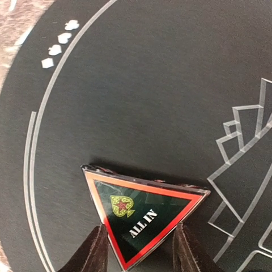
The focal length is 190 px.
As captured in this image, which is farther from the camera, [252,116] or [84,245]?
[252,116]

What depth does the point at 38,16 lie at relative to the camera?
0.129m

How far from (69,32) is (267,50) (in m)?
0.135

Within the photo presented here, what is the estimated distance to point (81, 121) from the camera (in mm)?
113

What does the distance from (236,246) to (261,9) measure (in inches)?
6.28

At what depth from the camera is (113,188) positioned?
9.7 cm

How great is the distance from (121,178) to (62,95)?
0.064 metres

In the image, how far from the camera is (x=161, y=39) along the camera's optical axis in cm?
10.8

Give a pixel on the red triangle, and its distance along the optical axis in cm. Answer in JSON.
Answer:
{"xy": [145, 218], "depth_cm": 9.3}

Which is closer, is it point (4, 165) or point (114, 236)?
point (114, 236)

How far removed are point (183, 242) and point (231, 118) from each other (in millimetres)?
69

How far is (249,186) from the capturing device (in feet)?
0.310

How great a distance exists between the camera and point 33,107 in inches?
4.72

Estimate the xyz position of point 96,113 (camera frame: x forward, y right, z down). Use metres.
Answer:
(0.112, -0.023, -0.013)

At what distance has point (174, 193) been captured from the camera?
0.299 feet

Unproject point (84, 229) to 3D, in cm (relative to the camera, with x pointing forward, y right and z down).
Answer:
(10.8, -3.2, 5.8)

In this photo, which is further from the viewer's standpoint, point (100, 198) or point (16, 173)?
point (16, 173)

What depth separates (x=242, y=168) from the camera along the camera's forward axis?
96 mm
